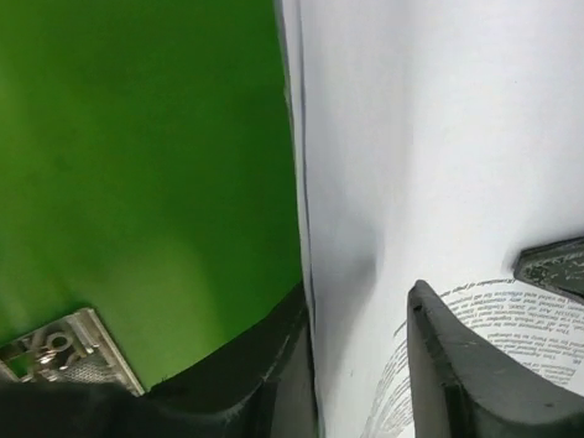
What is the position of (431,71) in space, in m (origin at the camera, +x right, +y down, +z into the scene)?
(0.040, -0.042, 0.149)

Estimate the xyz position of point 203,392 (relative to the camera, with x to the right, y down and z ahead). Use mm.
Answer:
(-12, 23, 74)

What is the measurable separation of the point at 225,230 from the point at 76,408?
5.51 inches

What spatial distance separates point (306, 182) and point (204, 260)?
0.174 feet

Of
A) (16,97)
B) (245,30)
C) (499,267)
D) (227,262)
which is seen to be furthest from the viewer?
(499,267)

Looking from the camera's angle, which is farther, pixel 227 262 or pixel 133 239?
pixel 227 262

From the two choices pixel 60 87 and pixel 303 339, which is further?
pixel 60 87

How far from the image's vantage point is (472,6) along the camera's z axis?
139 mm

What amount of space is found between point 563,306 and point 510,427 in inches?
8.61

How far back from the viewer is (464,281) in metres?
0.21

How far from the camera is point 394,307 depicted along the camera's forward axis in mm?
194

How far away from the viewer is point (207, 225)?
0.559 ft

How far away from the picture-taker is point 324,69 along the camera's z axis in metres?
0.13

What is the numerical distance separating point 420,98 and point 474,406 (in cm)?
10.9

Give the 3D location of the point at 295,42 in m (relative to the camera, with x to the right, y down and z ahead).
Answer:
(0.001, -0.042, 0.128)

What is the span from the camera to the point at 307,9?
0.420 ft

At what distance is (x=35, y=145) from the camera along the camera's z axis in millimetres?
136

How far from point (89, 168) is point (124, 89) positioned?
22 mm

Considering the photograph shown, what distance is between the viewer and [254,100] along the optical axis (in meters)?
0.16

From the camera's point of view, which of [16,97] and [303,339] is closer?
[303,339]

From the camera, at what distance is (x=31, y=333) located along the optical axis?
0.15 metres

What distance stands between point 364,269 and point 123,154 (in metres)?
0.08

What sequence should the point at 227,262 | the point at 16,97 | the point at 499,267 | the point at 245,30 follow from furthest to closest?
the point at 499,267 → the point at 227,262 → the point at 245,30 → the point at 16,97
